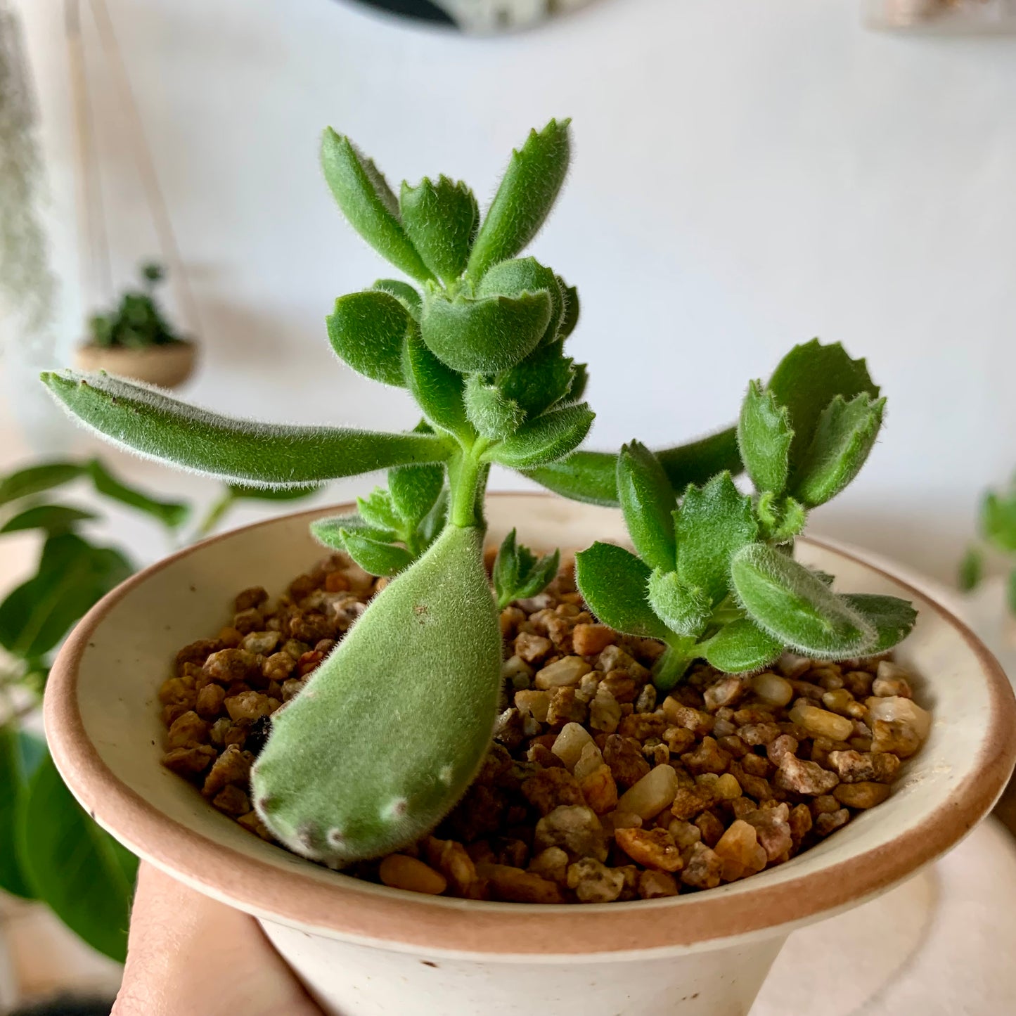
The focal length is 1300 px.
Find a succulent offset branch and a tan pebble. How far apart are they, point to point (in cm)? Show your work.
Succulent offset branch: at (744, 536), depth ≈ 15.0 cm
Tan pebble: at (822, 723), depth ≈ 16.3 cm
Difference in the image plane ≈ 2.7 cm
Depth difference = 16.3 − 15.0 = 1.3 cm
Total distance = √(difference in the image plane² + depth difference²) = √(2.7² + 1.3²) = 3.0 cm
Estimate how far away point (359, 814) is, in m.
0.13
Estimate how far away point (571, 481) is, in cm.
17.0
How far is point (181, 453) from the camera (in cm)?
14.4
